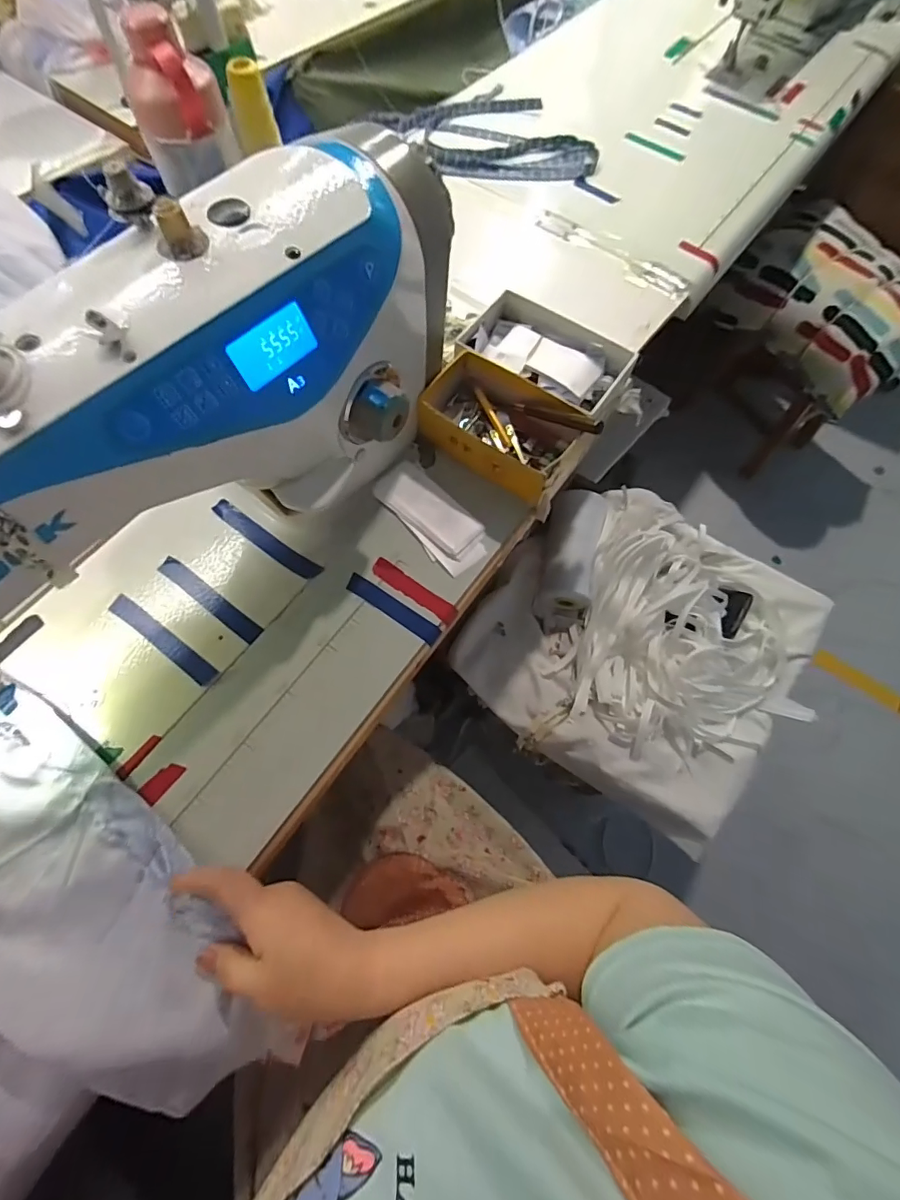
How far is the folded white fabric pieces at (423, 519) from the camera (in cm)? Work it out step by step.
Edges: (389, 470), (477, 561)
True span: about 12.1 cm
Span in the image = sqrt((477 - 389)^2 + (561 - 470)^2) = 127 px
Focal length: about 480 px
Depth = focal length * true span / span in the image = 480 * 12.1 / 127 = 45.7 cm
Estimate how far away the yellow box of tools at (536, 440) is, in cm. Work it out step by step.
Edges: (431, 382), (571, 473)
True span: about 16.1 cm
Span in the image = sqrt((571 - 431)^2 + (473 - 382)^2) = 167 px
Depth = focal length * true span / span in the image = 480 * 16.1 / 167 = 46.3 cm
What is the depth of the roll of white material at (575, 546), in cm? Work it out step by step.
Edges: (574, 488), (548, 618)
True span: about 19.0 cm
Span in the image = sqrt((574 - 548)^2 + (618 - 488)^2) = 133 px
Depth = focal length * true span / span in the image = 480 * 19.0 / 133 = 68.6 cm
